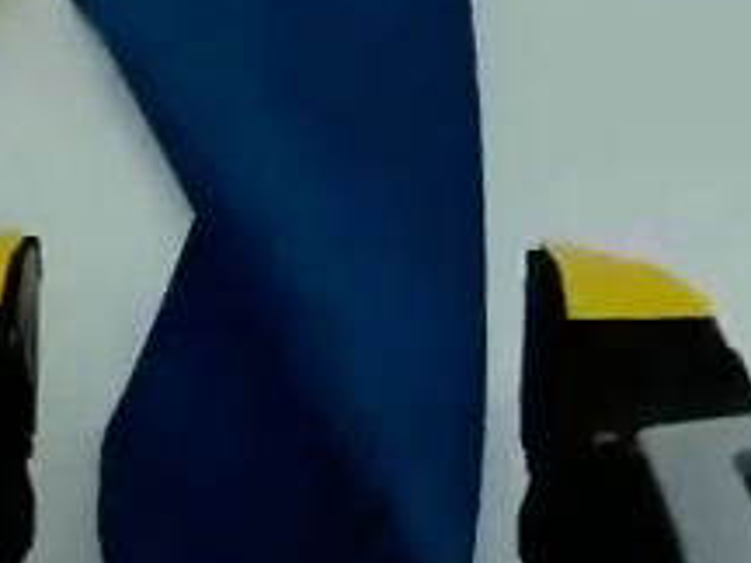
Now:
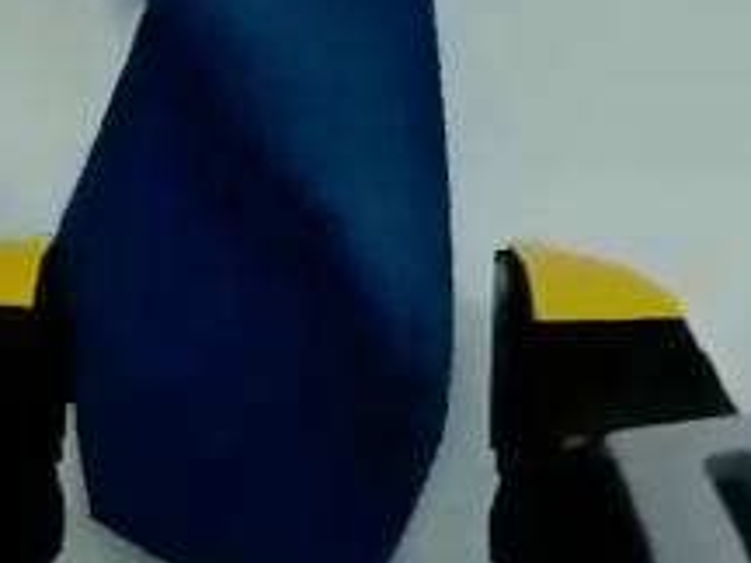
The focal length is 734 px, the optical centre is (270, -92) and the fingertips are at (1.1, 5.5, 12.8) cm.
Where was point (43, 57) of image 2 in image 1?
[87, 239]
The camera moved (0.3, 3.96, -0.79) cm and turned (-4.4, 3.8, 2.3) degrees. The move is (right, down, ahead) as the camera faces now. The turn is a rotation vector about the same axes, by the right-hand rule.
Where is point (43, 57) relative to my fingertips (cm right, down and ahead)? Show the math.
Same point in image 1: (87, 239)
Lens distortion: too large to triangulate
Depth ≈ 17.9 cm
Right of the camera ≈ -5.8 cm
Down from the camera ≈ 3.8 cm
Offset = (right, down, depth) − fingertips = (-5.8, 3.8, 17.9) − (1.1, 5.5, 12.8) = (-6.9, -1.7, 5.1) cm
Is that point where the fingertips would close? no
